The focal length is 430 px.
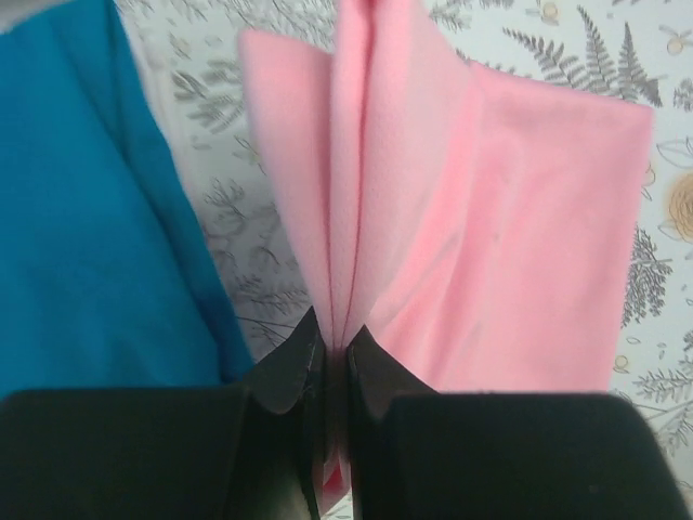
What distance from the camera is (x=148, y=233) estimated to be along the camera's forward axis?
199mm

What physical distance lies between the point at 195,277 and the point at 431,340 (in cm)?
11.2

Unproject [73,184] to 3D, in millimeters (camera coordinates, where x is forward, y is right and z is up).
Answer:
(196, -123, 37)

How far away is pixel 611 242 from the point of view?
216 mm

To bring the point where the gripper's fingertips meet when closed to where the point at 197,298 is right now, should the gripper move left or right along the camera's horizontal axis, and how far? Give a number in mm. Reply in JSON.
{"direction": "left", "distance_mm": 64}

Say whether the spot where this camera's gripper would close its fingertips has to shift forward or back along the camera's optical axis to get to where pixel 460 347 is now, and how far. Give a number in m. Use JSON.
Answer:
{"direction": "forward", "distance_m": 0.043}

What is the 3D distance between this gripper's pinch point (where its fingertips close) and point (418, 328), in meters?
0.050

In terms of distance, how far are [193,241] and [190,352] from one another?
5.3 cm

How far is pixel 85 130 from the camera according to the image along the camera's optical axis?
196 millimetres

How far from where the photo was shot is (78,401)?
1.30 inches

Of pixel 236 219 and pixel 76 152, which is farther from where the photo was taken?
pixel 236 219

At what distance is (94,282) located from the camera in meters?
0.198

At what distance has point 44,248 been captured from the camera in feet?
0.641

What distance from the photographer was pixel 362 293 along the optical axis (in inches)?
4.45

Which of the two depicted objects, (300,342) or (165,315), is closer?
(300,342)

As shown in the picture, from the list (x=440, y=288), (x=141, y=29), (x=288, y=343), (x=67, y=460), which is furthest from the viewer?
(x=141, y=29)

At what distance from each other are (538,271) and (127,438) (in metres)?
0.216

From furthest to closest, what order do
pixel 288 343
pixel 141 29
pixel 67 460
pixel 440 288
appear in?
1. pixel 141 29
2. pixel 440 288
3. pixel 288 343
4. pixel 67 460

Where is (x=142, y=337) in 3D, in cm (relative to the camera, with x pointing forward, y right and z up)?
(20.1, -9.3, -3.5)

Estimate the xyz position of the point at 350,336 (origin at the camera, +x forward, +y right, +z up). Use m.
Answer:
(0.113, 0.003, -0.019)

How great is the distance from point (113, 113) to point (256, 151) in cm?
7.0

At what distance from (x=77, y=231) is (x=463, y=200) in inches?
6.99

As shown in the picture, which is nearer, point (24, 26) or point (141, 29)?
point (24, 26)

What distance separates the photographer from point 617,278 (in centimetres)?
21.6

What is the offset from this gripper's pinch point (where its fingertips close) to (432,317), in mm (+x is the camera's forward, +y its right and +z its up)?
(36, 43, -6)

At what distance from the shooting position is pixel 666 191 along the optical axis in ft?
0.784
